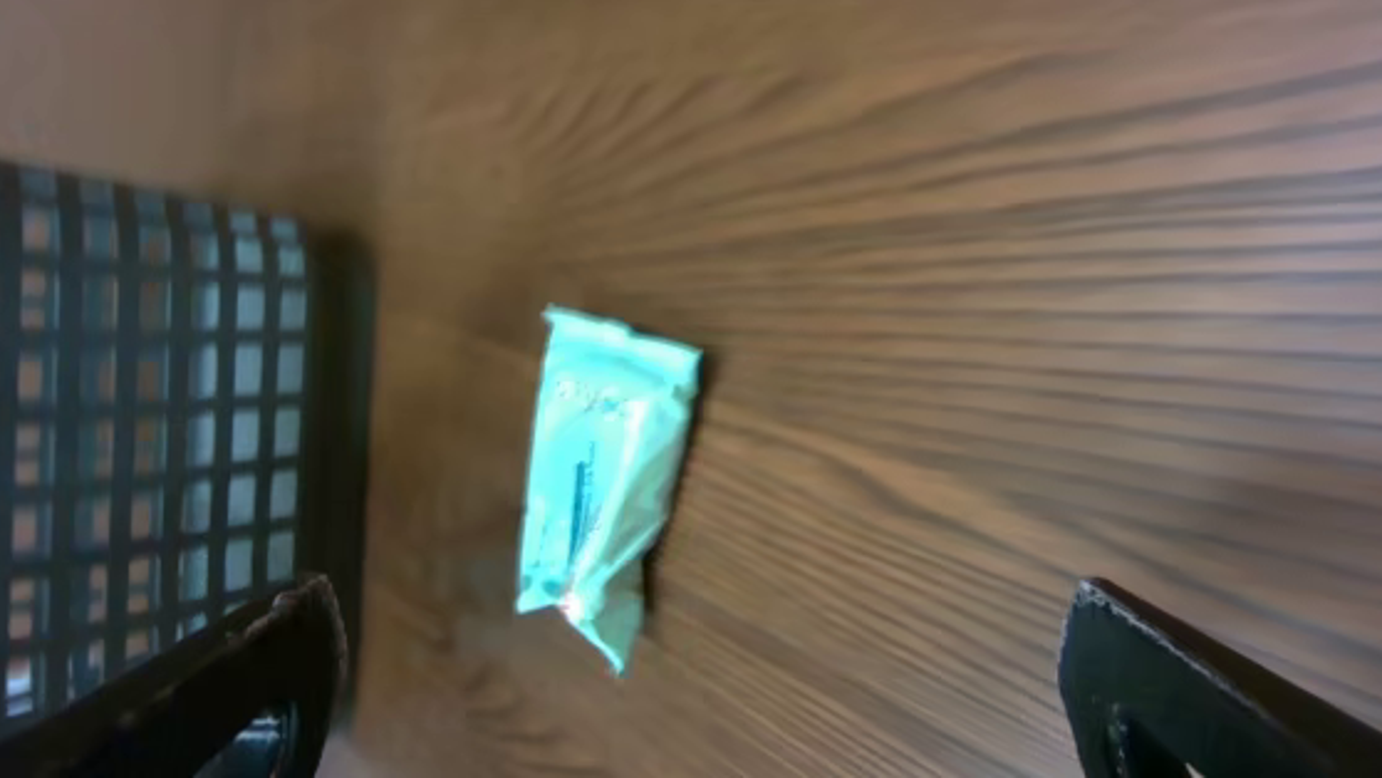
Input: What is the longest measurement of the teal pouch? Answer in centimeters.
Output: 11.5
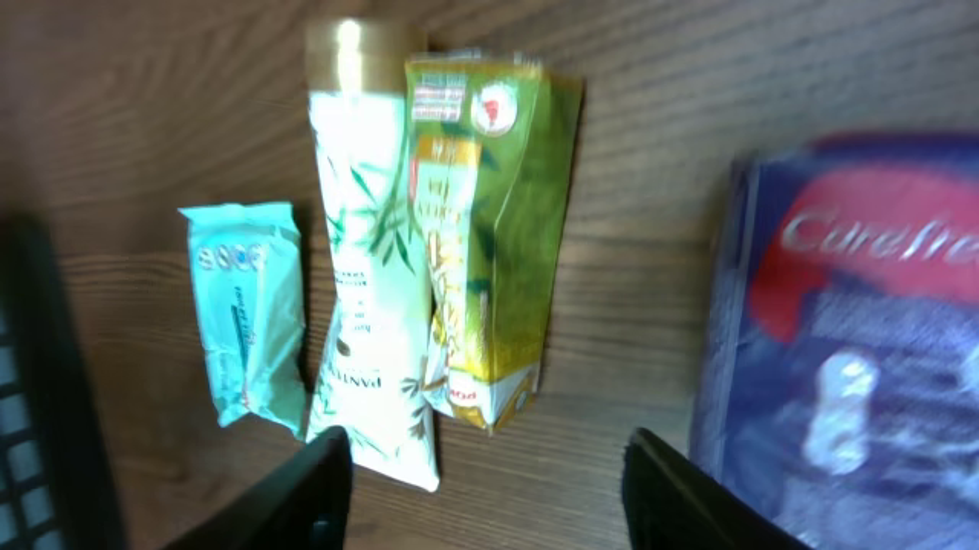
Input: What is the longest measurement of the packet at (247, 275)? Answer in centimeters.
Output: 10.9
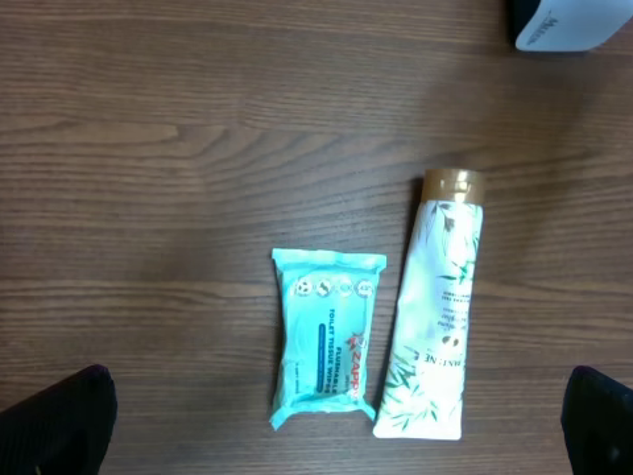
Input: What is the longest measurement of the tube at (425, 380)? Answer in centimeters.
Output: 20.6
